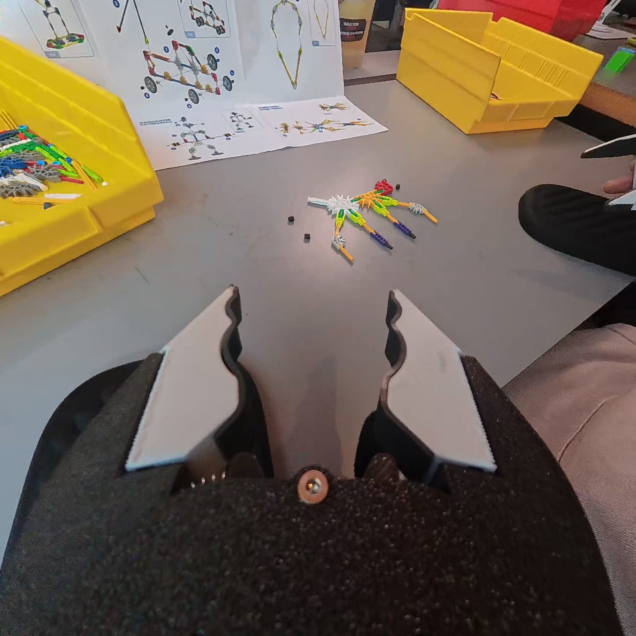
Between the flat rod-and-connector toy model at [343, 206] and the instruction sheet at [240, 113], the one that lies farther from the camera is the instruction sheet.
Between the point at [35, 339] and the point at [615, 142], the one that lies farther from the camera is the point at [615, 142].
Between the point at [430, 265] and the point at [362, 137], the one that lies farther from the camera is the point at [362, 137].
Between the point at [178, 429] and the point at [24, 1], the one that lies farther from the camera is the point at [24, 1].
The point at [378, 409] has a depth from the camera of 0.08 m.
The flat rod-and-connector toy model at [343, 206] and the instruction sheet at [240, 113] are 0.28 m apart.
